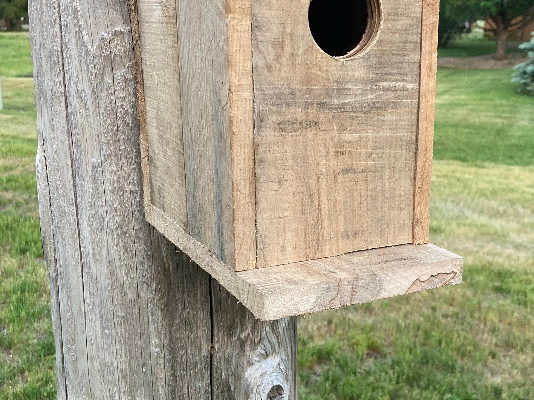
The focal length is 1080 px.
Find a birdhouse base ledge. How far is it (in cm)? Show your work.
Pixel: (323, 276)
Edge pixels: (148, 219), (460, 281)
Span in the image = √((460 - 148)² + (281 - 219)²) = 318 px
Actual span ≈ 17.2 cm
Depth = focal length · actual span / span in the image = 1080 · 17.2 / 318 = 58.4 cm
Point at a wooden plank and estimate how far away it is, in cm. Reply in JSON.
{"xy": [241, 80], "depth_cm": 56.0}
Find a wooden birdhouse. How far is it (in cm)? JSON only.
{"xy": [294, 69], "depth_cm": 58.1}
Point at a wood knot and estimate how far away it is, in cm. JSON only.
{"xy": [267, 390], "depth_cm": 71.1}
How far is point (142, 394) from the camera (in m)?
0.69
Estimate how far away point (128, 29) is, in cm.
66.5
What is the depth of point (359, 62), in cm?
60.7
